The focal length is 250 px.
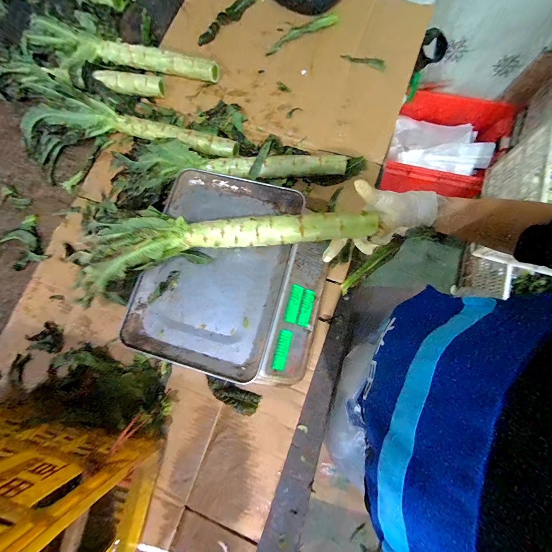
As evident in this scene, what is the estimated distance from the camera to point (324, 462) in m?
0.463

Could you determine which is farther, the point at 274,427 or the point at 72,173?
the point at 72,173

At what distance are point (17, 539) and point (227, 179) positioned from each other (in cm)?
48.7

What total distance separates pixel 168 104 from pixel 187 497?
33.48 inches

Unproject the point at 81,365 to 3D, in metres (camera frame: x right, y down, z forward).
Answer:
(-0.378, 0.175, 0.489)

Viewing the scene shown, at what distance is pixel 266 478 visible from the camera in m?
0.451

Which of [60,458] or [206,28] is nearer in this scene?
[60,458]

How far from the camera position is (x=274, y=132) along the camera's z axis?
1.996 feet

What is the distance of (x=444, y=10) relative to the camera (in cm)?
84.7

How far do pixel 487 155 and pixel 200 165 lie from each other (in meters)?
1.165

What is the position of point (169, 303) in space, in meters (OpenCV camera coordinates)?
(-0.176, 0.045, 0.416)

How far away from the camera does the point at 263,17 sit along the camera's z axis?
63.9cm

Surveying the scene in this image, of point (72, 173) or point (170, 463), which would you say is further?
point (72, 173)

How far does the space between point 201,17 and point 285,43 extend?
22.6 centimetres

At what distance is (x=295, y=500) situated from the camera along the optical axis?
44.3 cm

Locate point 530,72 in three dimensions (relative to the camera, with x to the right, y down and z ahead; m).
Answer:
(0.928, -0.743, 0.915)

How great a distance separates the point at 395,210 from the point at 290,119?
390 mm

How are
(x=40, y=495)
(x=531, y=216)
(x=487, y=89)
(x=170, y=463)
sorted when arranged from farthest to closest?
(x=487, y=89)
(x=170, y=463)
(x=531, y=216)
(x=40, y=495)

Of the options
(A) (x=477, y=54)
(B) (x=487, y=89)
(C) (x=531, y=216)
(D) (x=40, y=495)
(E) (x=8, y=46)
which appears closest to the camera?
(D) (x=40, y=495)

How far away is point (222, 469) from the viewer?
1.510 ft

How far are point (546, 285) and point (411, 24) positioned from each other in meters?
0.733

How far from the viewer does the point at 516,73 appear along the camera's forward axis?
941 mm

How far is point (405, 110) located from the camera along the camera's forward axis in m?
1.274
